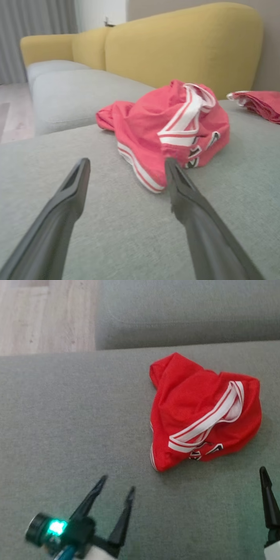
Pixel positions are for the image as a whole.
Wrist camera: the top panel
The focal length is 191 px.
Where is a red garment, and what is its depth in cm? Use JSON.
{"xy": [172, 124], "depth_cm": 23.5}
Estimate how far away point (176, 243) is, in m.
0.181
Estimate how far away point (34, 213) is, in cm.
20.8
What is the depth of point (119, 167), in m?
0.275
